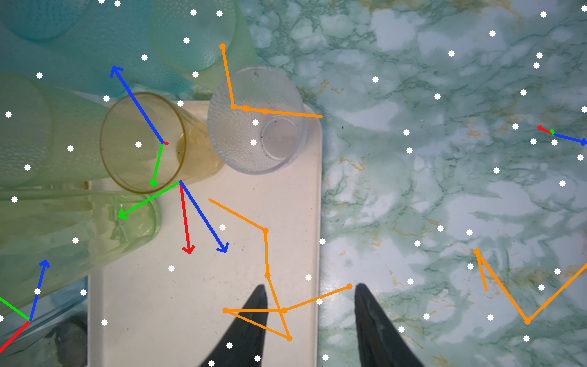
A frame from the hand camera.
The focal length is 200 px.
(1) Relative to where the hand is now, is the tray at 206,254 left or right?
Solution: Pretty sure it's left.
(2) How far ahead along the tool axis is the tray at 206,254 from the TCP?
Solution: Approximately 11.4 centimetres.
